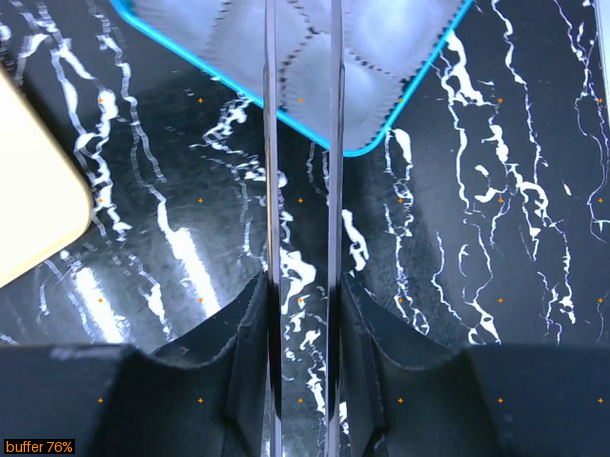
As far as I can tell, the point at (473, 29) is 26.2 cm from the camera.
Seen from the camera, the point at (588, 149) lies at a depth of 28.0 cm.
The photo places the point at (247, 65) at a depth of 26.6 cm.
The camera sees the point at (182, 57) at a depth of 27.0 cm.
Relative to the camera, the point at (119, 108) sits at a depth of 28.0 cm.
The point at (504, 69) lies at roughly 26.7 cm from the camera.
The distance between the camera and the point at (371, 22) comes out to 25.6 cm.
